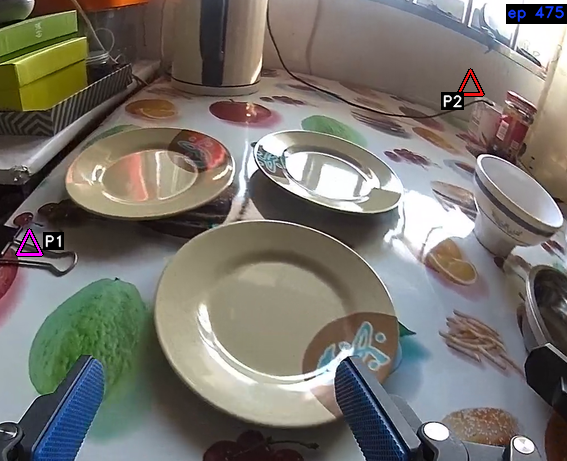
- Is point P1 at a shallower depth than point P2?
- Yes
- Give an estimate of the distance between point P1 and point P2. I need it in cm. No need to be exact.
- 87 centimetres
